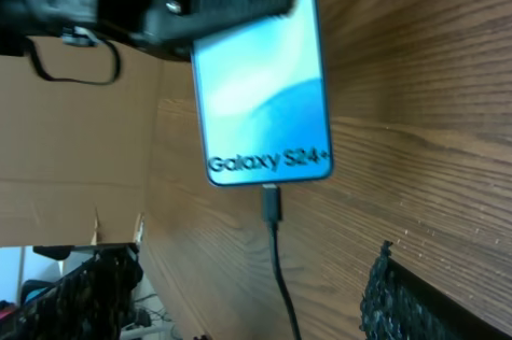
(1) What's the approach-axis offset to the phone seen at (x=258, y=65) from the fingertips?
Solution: Something like 128 mm.
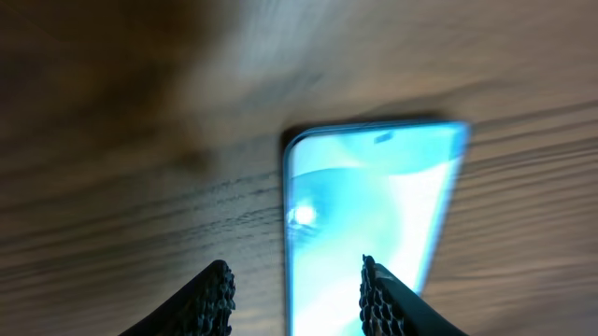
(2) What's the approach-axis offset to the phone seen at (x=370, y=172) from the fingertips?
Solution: Something like 36 mm.
